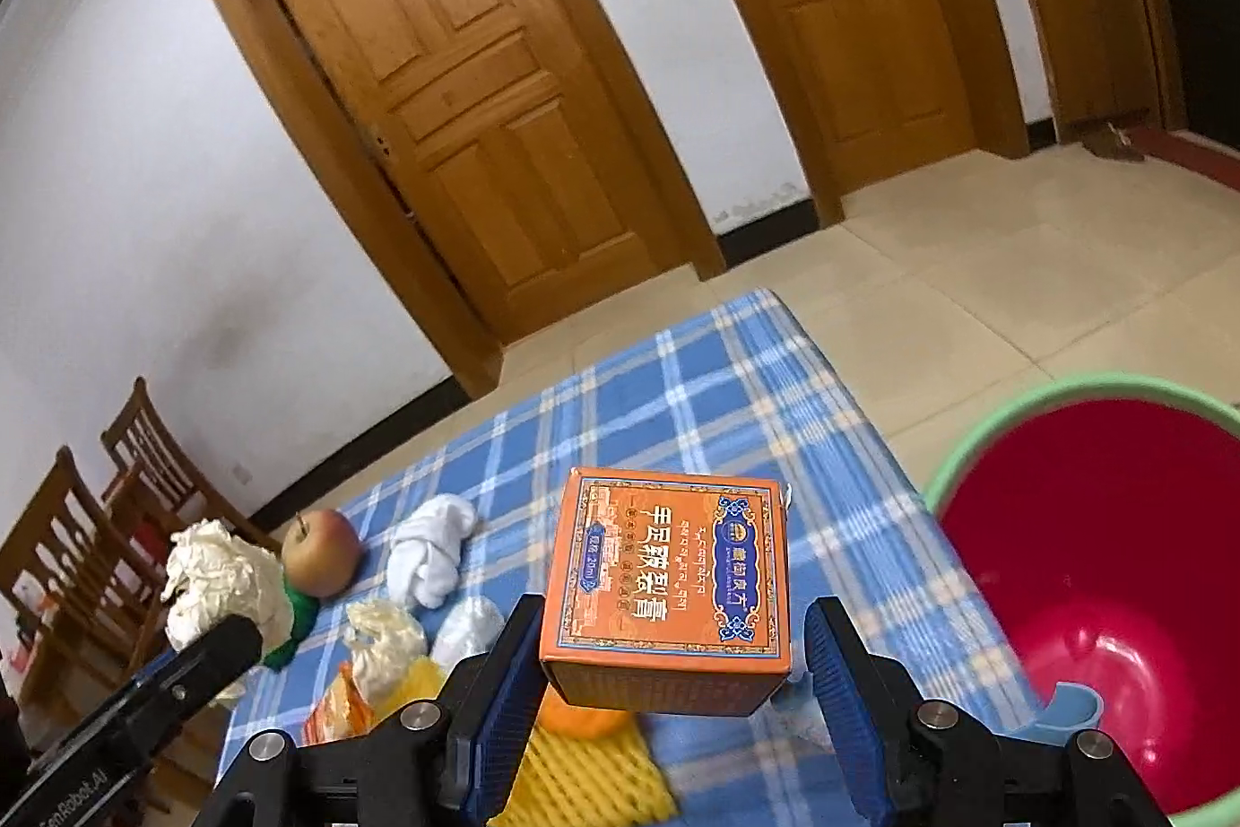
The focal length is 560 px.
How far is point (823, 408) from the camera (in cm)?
29.9
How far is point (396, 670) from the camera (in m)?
0.249
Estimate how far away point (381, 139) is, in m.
1.454
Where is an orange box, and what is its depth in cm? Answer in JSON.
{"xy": [664, 613], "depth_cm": 10.1}
